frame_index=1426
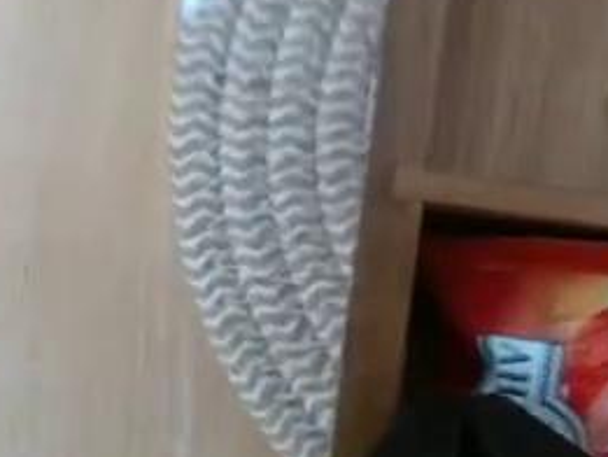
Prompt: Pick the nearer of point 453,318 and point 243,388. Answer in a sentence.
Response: In the comparison between point 453,318 and point 243,388, the closer to the camera is point 453,318.

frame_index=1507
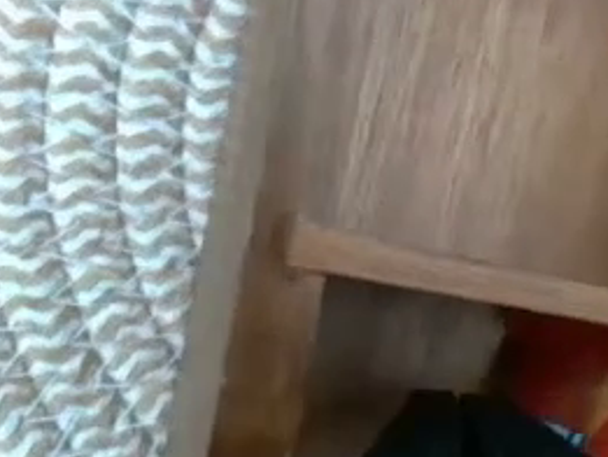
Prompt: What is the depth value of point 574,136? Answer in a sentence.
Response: From the lens, point 574,136 is about 114 mm away.

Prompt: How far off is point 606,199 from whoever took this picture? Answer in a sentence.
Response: The z-distance from the camera to point 606,199 is 115 mm.

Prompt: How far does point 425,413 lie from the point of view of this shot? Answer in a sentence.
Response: As far as I can tell, point 425,413 is 89 mm from the camera.

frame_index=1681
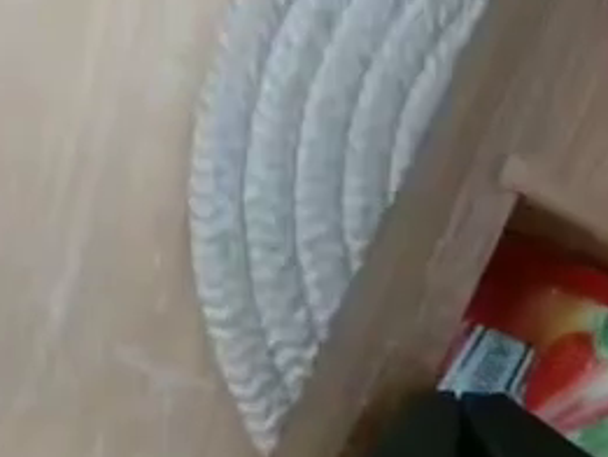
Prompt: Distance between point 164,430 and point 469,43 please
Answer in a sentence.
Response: Point 164,430 and point 469,43 sit about 100 mm from each other.

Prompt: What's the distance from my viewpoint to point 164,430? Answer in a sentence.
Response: The range from the camera to point 164,430 is 151 mm.

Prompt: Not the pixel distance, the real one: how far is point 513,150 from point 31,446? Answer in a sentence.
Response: The segment joining point 513,150 and point 31,446 has a length of 106 mm.

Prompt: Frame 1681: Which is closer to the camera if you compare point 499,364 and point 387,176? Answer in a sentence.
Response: Looking at point 499,364 and point 387,176, the camera sits closer to point 499,364.

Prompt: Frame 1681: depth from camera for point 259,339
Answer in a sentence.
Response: In camera coordinates, point 259,339 has a depth of 154 mm.

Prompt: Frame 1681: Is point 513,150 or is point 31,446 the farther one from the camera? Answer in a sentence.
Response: Checking point 513,150 against point 31,446, the farther from the camera turns out to be point 31,446.

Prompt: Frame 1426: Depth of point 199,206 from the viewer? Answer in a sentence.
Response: The z-distance from the camera to point 199,206 is 161 mm.

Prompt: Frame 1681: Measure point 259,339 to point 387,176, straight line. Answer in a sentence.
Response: The distance from point 259,339 to point 387,176 is 43 mm.

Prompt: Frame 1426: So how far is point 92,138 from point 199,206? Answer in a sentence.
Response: Point 92,138 and point 199,206 are 27 mm apart.

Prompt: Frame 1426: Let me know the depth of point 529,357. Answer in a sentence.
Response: The range from the camera to point 529,357 is 92 mm.

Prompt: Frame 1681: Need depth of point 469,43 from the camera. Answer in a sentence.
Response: Measured from the camera, point 469,43 is 156 mm away.

